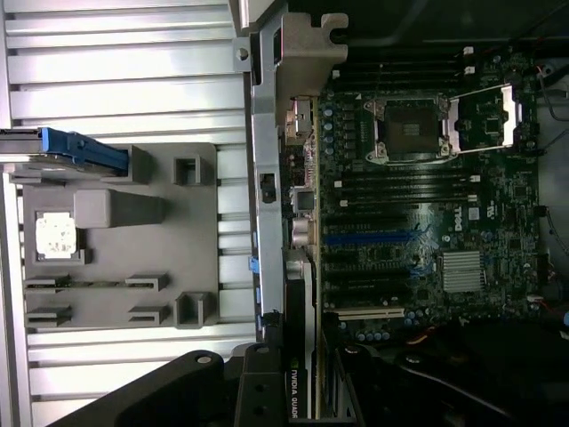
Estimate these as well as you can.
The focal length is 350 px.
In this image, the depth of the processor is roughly 37.9 centimeters.
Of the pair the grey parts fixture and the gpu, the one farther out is the grey parts fixture.
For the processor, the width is 4.5 centimeters.
